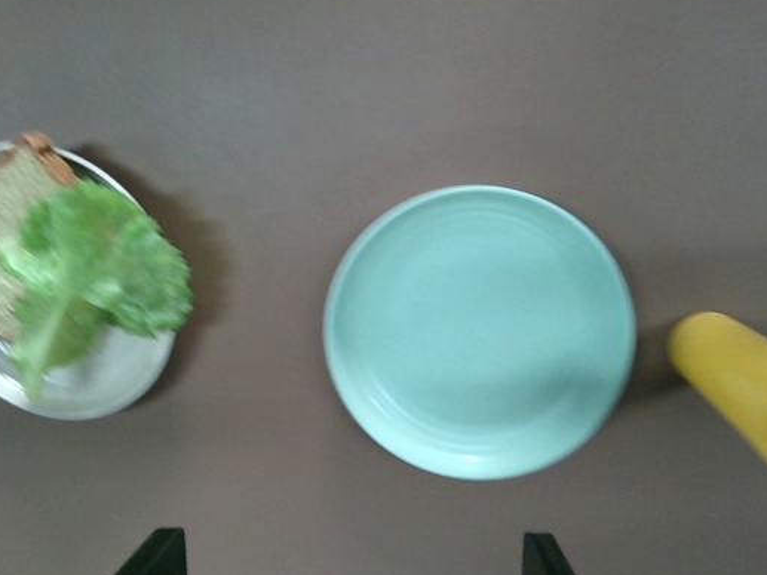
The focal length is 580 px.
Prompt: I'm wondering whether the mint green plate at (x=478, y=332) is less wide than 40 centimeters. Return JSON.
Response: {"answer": true}

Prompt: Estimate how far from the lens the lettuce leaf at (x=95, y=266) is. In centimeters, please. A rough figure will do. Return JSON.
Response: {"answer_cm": 37}

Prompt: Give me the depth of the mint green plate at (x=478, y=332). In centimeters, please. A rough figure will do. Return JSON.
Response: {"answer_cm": 39}

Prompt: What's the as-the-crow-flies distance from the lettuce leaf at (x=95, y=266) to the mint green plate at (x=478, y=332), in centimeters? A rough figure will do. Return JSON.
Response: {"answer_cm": 26}

